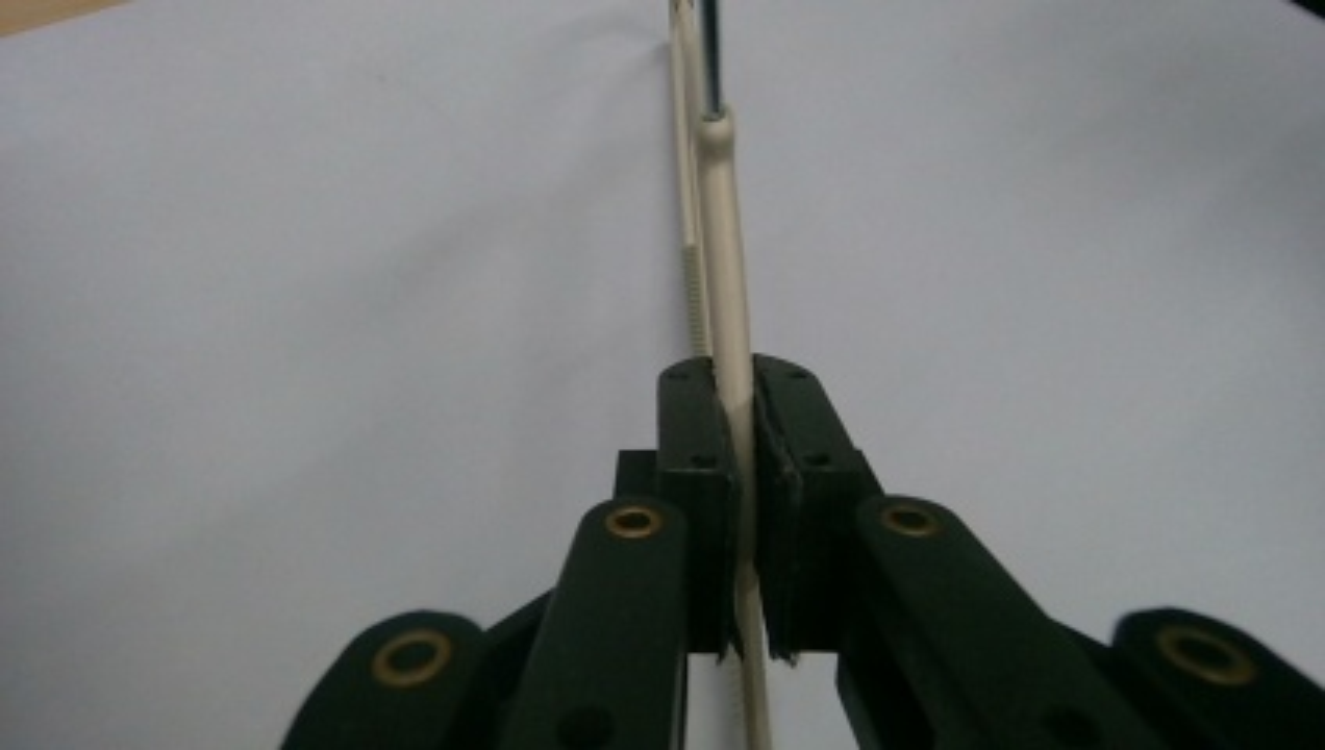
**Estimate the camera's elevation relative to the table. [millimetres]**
approx. 196 millimetres

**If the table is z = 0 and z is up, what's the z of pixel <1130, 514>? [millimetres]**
approx. 0 millimetres

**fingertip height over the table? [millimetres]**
approx. 95 millimetres

